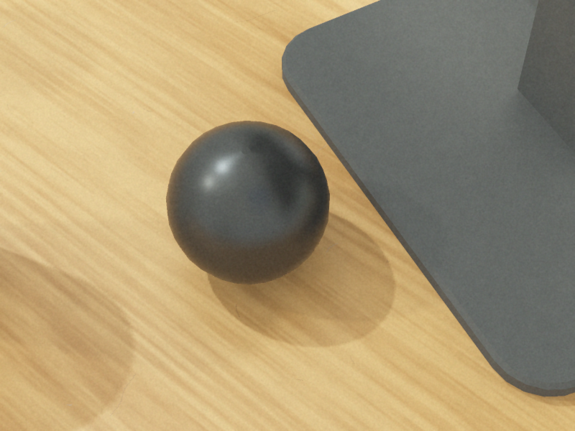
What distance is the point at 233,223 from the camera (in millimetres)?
446

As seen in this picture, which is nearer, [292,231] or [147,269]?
[292,231]

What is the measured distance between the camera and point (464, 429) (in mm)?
456

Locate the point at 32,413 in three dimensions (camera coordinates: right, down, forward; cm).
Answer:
(-10.0, 7.8, 45.9)

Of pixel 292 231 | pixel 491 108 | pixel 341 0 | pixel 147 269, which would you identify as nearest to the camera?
pixel 292 231

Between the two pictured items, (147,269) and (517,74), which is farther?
(517,74)

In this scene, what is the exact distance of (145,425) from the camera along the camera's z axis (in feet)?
1.497

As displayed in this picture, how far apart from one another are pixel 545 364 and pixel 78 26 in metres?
0.283

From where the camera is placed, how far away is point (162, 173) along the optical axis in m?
0.529

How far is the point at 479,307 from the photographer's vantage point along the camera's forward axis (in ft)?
1.562

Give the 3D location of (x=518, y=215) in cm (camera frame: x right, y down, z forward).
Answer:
(9.9, 0.0, 50.3)

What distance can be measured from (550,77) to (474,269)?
0.096 m

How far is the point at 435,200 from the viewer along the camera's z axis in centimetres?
50.8

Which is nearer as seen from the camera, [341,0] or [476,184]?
[476,184]

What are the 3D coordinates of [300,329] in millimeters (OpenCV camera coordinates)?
(5, 47, 482)

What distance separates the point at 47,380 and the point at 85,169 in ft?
0.351

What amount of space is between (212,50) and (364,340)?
17.6 centimetres

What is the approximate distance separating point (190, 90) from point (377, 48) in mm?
91

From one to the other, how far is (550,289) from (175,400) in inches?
6.27

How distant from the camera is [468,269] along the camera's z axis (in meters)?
0.487

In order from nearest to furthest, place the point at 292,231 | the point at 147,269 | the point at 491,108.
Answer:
the point at 292,231 < the point at 147,269 < the point at 491,108

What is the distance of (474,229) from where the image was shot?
1.636 feet

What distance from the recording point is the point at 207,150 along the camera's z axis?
17.94 inches
